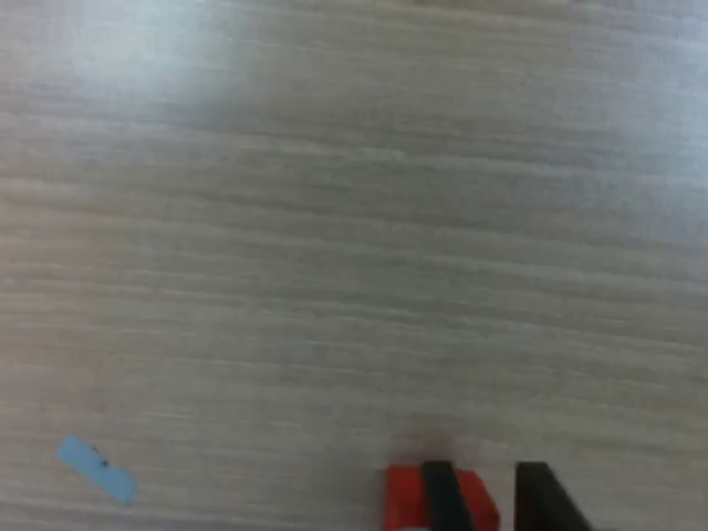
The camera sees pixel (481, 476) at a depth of 0.187 meters.
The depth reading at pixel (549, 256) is 0.180 meters.
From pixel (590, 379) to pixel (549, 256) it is 0.036 meters.
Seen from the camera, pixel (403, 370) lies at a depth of 0.183 meters.
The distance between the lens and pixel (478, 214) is 0.178 meters.
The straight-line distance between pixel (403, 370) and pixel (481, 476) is 0.037 meters.
